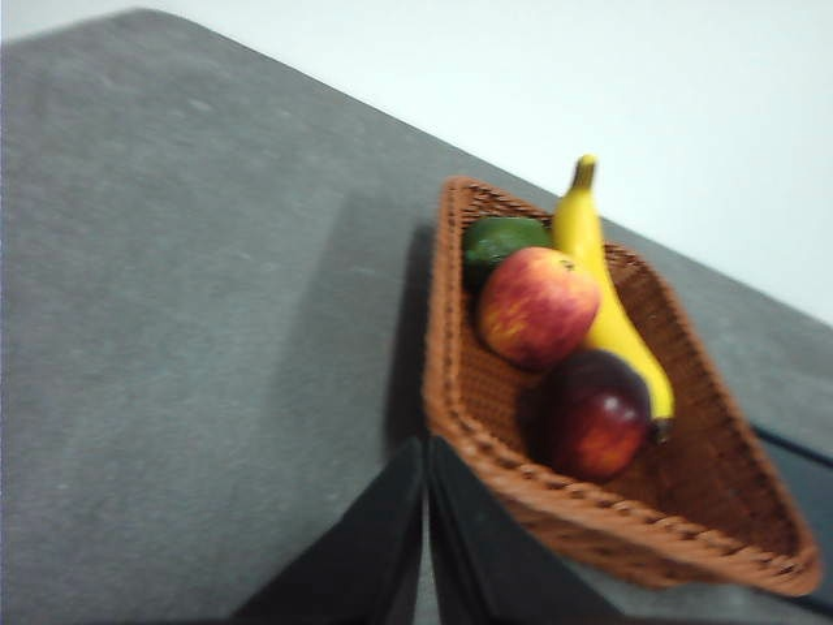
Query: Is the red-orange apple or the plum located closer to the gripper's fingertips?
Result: The plum
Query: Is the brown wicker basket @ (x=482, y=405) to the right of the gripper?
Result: Yep
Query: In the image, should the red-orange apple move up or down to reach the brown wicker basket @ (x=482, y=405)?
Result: Down
